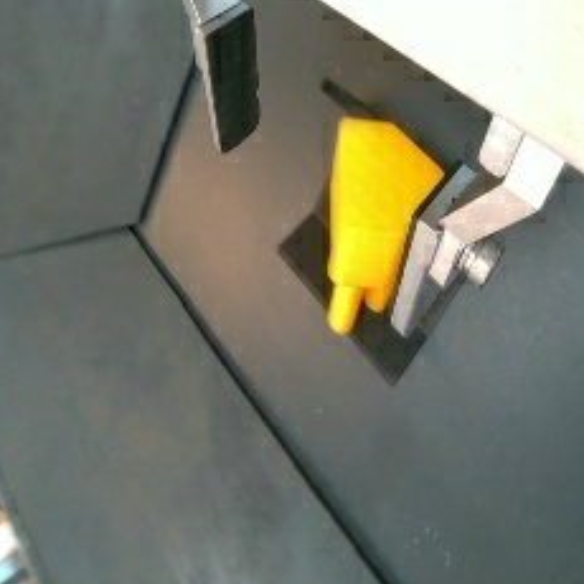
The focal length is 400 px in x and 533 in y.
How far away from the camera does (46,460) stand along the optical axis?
362 mm

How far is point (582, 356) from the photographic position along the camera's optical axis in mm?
252

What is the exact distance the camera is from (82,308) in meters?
0.416

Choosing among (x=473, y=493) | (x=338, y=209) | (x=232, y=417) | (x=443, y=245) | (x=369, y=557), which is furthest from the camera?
(x=232, y=417)

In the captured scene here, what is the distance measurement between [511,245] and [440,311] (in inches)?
2.26

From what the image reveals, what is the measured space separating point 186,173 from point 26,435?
0.240 meters

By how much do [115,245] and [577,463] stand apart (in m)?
0.447

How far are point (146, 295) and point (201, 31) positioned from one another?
0.322 metres

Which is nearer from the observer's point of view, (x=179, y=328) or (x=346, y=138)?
(x=346, y=138)

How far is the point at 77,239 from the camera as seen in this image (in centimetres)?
44.7

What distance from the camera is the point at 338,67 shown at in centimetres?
31.4

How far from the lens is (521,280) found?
0.265 m

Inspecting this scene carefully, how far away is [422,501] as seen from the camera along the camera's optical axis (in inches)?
12.38

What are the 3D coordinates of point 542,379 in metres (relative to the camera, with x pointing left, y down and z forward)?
(-0.169, 0.044, 0.264)

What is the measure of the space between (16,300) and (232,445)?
26.3 cm

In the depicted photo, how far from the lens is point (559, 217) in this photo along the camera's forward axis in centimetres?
25.0

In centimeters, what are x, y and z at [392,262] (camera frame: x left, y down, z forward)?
(-5.5, -1.2, 21.6)

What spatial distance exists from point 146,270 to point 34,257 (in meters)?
0.128

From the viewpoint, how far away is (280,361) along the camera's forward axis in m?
0.370

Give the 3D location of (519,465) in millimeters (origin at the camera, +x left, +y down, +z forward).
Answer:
(-160, 92, 277)

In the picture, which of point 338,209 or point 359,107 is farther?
point 359,107

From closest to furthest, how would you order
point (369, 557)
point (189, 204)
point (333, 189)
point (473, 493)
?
point (333, 189) < point (473, 493) < point (369, 557) < point (189, 204)

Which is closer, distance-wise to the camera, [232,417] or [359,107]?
[359,107]
